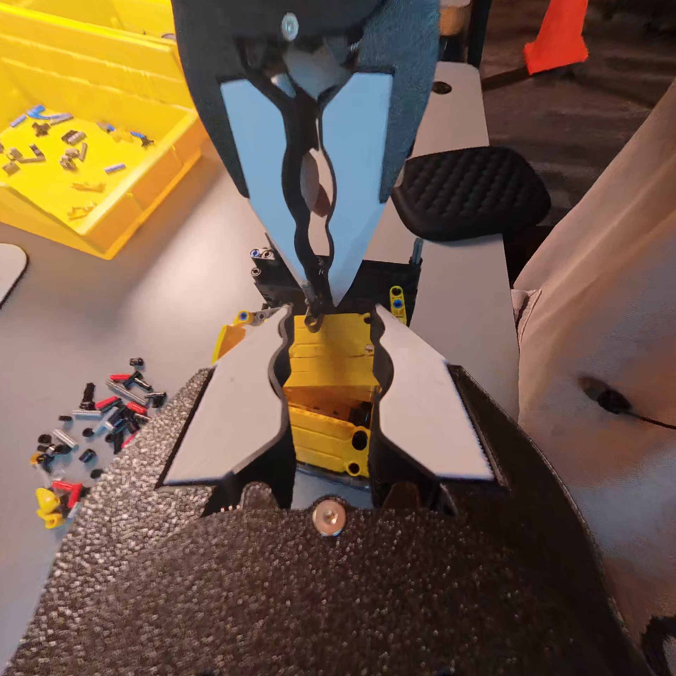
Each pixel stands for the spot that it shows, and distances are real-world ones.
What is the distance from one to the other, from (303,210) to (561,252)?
263 mm

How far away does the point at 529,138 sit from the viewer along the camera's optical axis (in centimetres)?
150.3

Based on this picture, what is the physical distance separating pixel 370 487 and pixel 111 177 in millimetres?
450

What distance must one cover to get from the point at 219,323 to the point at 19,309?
0.20 meters

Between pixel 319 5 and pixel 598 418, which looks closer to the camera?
pixel 319 5

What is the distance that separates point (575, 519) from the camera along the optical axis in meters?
0.06

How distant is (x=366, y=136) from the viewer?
10.5cm

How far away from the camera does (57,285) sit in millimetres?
292

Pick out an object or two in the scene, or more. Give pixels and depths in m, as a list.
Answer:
- yellow bin (110, 205): 0.268 m
- grey table (164, 292): 0.291 m
- orange cone (556, 36): 1.647 m

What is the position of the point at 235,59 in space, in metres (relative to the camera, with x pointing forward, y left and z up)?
(0.101, 0.037, 0.099)

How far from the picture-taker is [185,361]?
0.863 ft

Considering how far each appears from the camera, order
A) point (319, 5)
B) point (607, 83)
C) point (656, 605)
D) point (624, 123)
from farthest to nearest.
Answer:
1. point (607, 83)
2. point (624, 123)
3. point (656, 605)
4. point (319, 5)

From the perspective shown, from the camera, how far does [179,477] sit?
62 millimetres

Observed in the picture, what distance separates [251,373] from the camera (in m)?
0.09

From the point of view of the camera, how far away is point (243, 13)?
0.09 meters

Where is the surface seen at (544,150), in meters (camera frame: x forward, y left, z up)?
(1.468, -1.067, 0.970)

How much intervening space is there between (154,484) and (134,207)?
327 mm

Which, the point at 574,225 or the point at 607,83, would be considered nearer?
the point at 574,225
